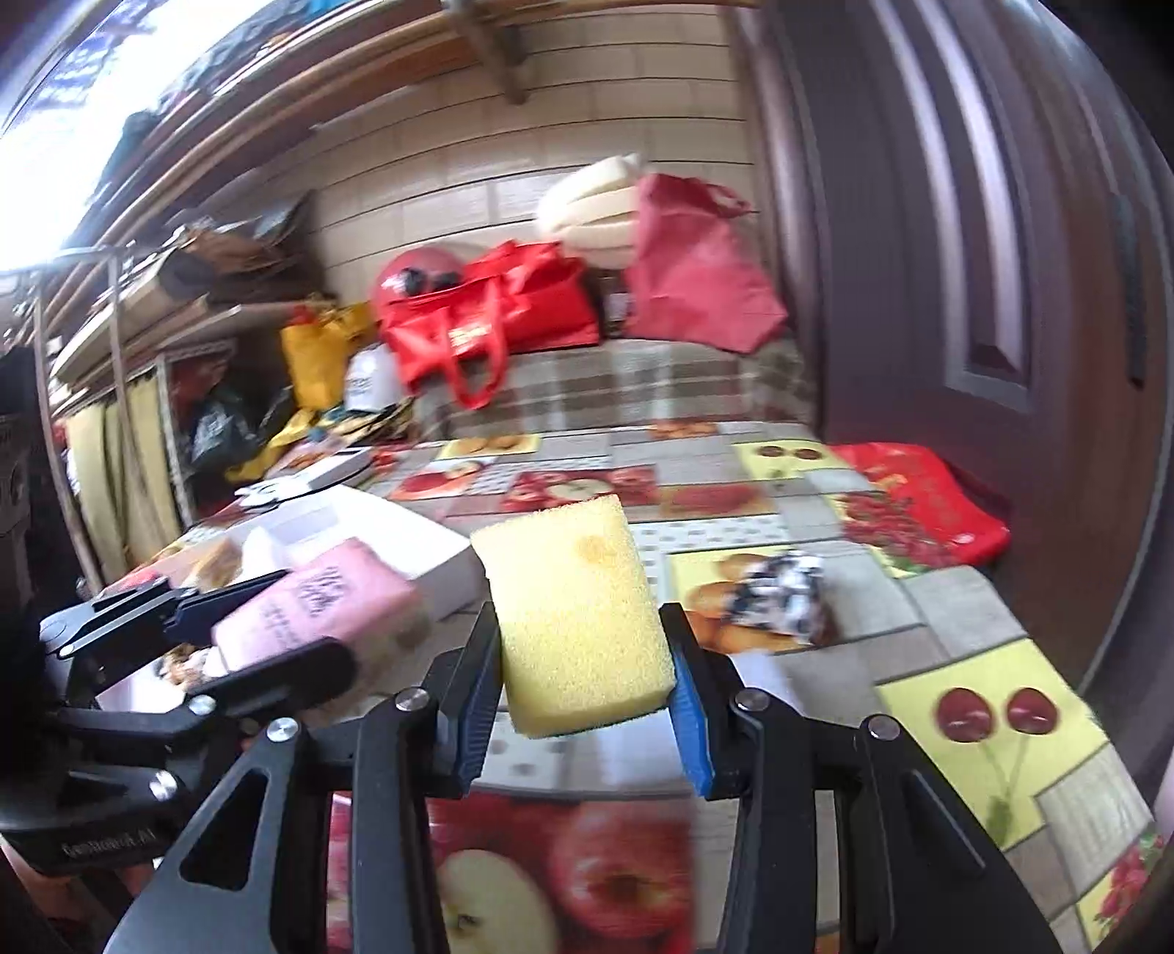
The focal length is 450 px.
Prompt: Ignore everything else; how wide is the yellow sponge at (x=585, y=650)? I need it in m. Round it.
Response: 0.04 m

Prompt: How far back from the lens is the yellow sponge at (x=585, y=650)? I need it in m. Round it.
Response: 0.10 m

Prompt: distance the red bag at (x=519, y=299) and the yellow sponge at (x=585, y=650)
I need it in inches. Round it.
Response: 29 in

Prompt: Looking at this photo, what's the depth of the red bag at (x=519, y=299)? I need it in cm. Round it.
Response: 72 cm

